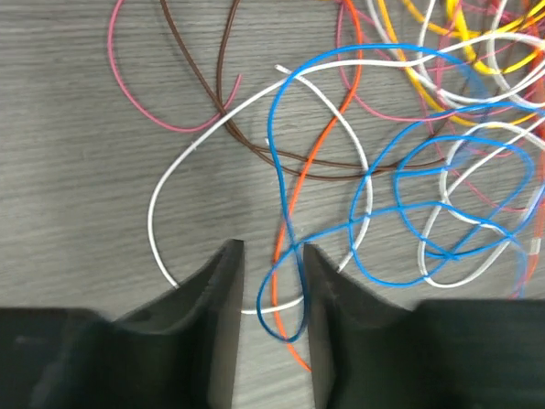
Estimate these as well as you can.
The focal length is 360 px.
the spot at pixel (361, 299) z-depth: 0.084 m
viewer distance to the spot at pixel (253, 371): 0.202 m
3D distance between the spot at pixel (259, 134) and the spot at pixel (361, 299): 0.104 m
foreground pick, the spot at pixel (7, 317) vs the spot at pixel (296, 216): the spot at pixel (7, 317)
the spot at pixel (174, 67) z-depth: 0.150 m
